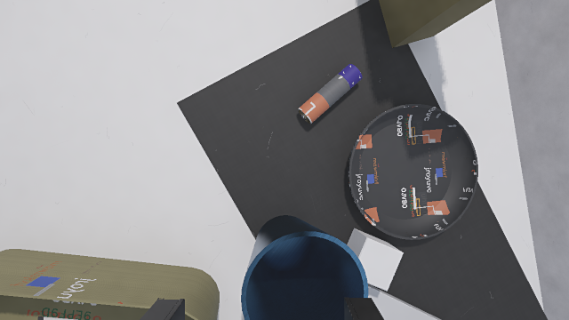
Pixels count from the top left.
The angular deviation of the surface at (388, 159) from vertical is 90 degrees.
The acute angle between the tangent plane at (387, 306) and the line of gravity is 90 degrees.
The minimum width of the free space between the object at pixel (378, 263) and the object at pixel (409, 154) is 8mm.
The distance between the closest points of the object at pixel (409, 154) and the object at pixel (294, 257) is 45mm.
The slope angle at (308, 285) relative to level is 84 degrees.
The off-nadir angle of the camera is 7 degrees.
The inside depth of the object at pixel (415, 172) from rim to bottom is 18mm.
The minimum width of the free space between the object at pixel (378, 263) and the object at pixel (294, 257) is 25mm.
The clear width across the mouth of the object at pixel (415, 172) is 123mm.
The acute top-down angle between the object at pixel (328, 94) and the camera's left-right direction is 41 degrees.
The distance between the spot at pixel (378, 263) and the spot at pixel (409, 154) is 111mm.
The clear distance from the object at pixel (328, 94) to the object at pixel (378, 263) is 110mm.
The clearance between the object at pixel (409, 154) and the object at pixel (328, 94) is 35mm.
